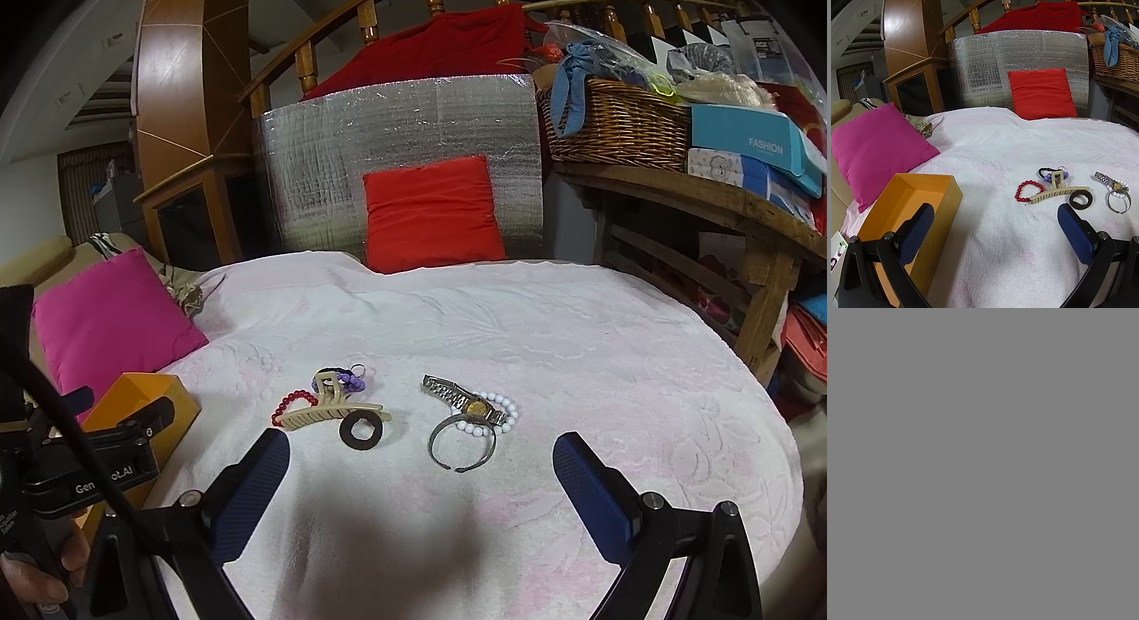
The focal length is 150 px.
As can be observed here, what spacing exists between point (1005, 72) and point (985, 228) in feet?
3.25

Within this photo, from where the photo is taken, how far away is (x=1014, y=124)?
0.58 metres

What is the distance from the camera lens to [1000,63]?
88.1 cm

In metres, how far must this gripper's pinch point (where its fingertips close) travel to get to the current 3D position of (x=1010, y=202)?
0.18

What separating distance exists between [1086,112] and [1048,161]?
0.91m

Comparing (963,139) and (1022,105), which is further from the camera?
(1022,105)

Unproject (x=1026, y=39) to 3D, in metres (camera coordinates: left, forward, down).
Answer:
(-0.267, 0.741, -0.792)

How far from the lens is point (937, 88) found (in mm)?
854

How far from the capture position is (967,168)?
42.0cm

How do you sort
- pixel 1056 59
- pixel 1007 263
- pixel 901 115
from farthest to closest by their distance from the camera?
pixel 1056 59
pixel 901 115
pixel 1007 263

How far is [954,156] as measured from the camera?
1.635 ft

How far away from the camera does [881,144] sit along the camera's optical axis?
41.8cm

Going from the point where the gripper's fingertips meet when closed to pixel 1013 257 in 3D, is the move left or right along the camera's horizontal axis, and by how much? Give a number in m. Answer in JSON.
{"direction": "right", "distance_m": 0.034}

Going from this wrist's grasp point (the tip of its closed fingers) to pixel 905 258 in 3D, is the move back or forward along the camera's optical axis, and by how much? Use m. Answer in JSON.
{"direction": "back", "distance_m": 0.070}

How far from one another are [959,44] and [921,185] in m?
1.00

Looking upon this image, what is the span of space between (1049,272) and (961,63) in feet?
3.86

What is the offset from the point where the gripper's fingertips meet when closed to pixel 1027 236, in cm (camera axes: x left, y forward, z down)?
(-6.4, 8.7, 10.1)

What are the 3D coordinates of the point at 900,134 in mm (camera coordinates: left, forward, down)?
(322, 486, -79)

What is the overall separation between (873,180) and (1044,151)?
1.829 feet

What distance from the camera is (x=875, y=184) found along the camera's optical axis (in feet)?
1.22

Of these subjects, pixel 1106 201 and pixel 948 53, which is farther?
pixel 948 53

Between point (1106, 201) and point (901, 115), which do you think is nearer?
point (1106, 201)

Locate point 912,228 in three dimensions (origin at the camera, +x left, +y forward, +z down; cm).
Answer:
(4.6, 7.3, 4.5)

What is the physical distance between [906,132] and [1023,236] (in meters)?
0.53

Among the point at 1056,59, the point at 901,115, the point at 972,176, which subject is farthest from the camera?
the point at 1056,59

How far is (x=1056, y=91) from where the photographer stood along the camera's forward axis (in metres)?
0.78

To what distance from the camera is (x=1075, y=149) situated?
396mm
